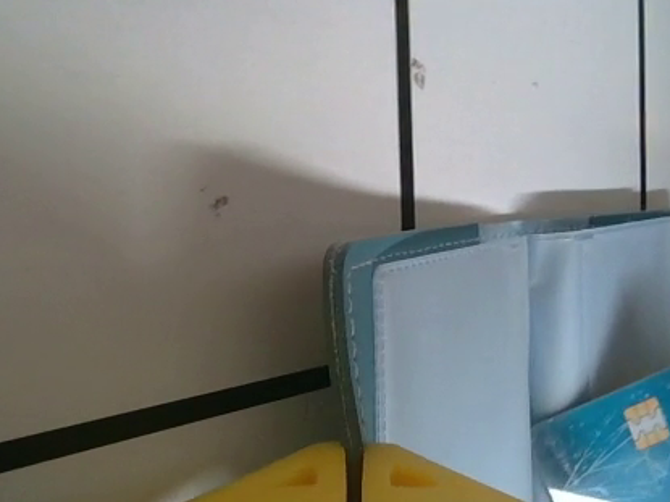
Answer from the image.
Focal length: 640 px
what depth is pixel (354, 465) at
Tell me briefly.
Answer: From the viewpoint of this photo, pixel (354, 465) is 8 centimetres away.
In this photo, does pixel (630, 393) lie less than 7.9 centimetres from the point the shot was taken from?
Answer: No.
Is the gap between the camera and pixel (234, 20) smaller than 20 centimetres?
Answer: Yes.
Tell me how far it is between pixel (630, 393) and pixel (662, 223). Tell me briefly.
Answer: As the crow flies, pixel (630, 393) to pixel (662, 223) is 5 centimetres.
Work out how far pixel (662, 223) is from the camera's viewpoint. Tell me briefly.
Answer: The distance from the camera to pixel (662, 223) is 17 centimetres.
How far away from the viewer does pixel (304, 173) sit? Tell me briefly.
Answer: The camera is separated from pixel (304, 173) by 11 centimetres.
